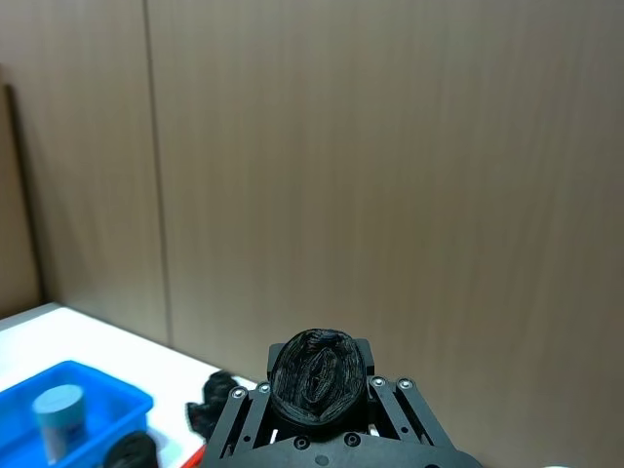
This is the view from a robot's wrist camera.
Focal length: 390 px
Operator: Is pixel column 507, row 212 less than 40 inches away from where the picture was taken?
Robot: yep
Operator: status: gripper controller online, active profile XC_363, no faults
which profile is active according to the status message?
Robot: XC_363
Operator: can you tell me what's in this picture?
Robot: a robot gripper holds a rolled-up black bundle in front of a wood-panelled wall, with a blue bin and a few other items on a white table to the left.
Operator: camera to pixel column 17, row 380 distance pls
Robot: about 24.0 inches
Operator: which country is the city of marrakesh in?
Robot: marrakesh is in morocco.
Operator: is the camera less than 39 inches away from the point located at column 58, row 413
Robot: yep
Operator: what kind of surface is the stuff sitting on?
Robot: a white tabletop
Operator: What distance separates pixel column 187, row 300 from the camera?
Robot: about 25.8 inches
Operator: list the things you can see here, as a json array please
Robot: ["black gripper", "rolled black bundle", "blue plastic bin", "container with a light blue-grey top", "crumpled black item", "dark round item", "red object", "white table", "wood-panelled wall"]
